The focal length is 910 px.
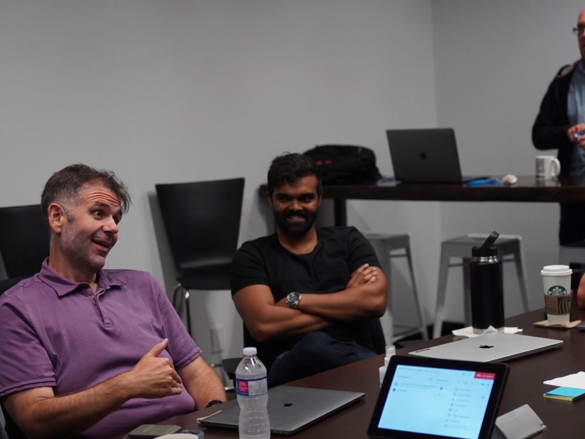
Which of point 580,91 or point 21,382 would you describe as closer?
point 21,382

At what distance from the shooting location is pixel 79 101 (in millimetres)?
4137

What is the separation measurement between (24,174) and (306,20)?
6.55ft

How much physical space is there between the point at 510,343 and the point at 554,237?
347cm

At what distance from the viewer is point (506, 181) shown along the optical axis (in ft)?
13.7

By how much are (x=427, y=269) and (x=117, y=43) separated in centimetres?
271

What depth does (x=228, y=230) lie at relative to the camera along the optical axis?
457 centimetres

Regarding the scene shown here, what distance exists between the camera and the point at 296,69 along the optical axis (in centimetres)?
514

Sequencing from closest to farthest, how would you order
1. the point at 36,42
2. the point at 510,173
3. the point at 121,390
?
the point at 121,390, the point at 36,42, the point at 510,173

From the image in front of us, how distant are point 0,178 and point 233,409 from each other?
230 cm

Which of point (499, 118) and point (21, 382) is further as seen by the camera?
point (499, 118)

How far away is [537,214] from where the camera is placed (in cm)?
568

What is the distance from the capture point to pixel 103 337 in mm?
2371

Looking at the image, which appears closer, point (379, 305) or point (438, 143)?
point (379, 305)

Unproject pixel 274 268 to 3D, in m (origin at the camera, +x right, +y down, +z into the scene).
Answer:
(-0.06, 0.17, 3.19)

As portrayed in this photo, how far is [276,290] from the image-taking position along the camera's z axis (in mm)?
3160

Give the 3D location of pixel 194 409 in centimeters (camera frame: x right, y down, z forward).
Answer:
(-26, 51, 242)

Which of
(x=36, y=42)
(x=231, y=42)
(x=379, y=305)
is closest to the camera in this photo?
(x=379, y=305)

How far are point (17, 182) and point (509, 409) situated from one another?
106 inches

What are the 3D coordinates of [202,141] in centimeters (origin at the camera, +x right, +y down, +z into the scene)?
(-46, -40, 466)

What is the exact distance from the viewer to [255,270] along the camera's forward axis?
3.15m

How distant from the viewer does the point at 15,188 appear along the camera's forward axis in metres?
3.91

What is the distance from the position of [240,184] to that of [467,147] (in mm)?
1962
